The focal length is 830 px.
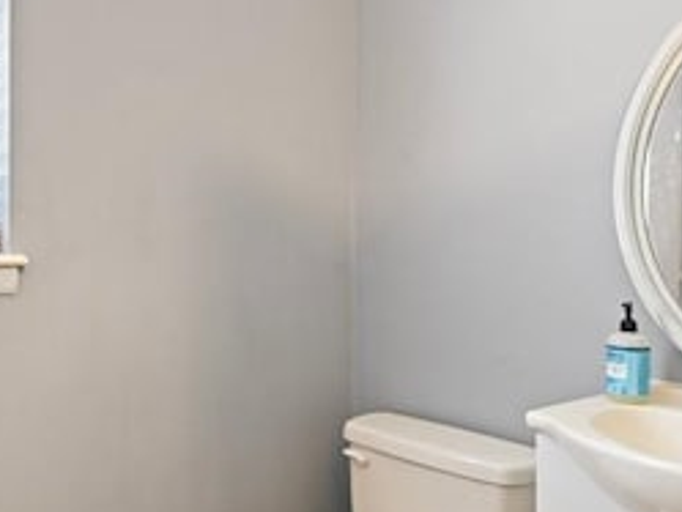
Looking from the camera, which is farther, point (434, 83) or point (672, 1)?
point (434, 83)

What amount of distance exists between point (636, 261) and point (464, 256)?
41 centimetres

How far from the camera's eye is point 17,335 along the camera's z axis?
153 centimetres

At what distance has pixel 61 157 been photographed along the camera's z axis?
5.25ft

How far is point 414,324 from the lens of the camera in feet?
6.98

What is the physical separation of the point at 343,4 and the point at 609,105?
734mm

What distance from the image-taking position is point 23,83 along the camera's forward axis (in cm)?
154

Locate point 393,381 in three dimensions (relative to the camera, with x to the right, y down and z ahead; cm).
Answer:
(11, 32, 217)

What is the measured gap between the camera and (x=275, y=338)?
6.72 feet

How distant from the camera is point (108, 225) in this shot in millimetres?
1684

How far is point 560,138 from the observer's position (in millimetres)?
1884

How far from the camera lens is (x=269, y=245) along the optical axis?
2.03m

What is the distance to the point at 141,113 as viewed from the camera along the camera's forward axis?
5.71ft

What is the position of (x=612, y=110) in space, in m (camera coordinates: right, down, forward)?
(0.51, -0.29, 1.82)

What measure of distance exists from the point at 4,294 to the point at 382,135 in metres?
1.07

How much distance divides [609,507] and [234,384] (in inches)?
33.2

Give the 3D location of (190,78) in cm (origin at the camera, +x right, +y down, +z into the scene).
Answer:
(-34, -40, 184)

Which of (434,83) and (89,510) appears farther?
(434,83)

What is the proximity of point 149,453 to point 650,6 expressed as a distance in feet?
4.41

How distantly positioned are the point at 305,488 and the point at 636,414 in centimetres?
84
